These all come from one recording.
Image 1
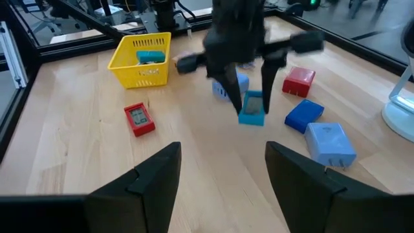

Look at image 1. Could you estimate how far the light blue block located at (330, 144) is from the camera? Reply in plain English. By my estimate, the light blue block located at (330, 144) is 272mm from the camera.
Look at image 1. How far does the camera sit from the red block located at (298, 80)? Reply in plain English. The scene depth at the red block located at (298, 80) is 377mm.
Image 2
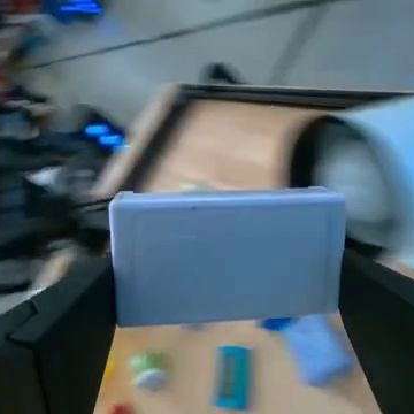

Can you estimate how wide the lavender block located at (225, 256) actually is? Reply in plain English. The width of the lavender block located at (225, 256) is 35mm.
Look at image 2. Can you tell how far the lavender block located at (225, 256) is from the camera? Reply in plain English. The image puts the lavender block located at (225, 256) at a depth of 98mm.
